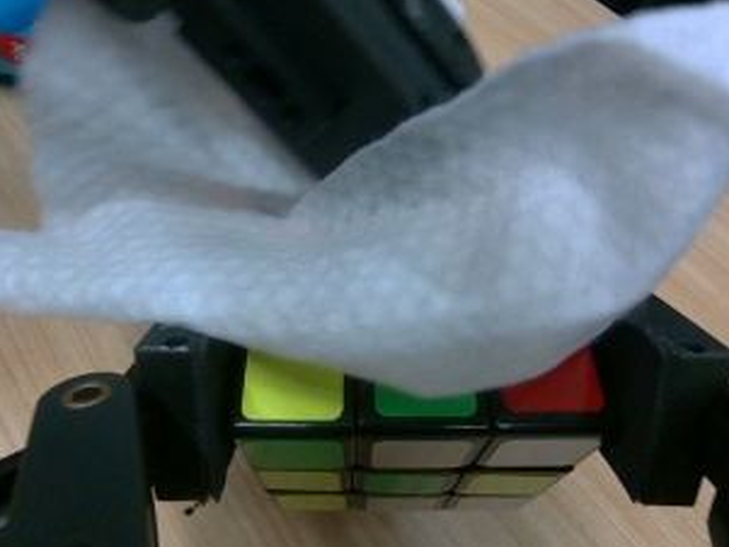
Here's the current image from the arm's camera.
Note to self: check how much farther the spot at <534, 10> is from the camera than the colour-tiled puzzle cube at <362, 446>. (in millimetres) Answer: 322 mm
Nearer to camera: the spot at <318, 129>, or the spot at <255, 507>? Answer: the spot at <318, 129>
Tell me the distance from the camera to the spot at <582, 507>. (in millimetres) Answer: 176 mm
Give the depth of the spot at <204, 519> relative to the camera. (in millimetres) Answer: 148 mm
